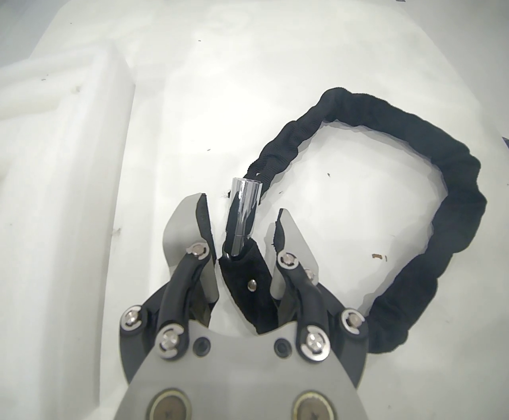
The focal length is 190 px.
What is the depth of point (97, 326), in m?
0.122
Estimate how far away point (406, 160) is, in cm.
17.1
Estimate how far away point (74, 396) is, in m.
0.092
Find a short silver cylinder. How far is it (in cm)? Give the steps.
Position in the image: (248, 190)
Opposite edges: (236, 256), (248, 178)
Span in the image = sqrt((248 - 236)^2 + (256 - 178)^2) = 79 px
True span ≈ 4.7 cm
Depth = focal length * true span / span in the image = 190 * 4.7 / 79 = 11.3 cm
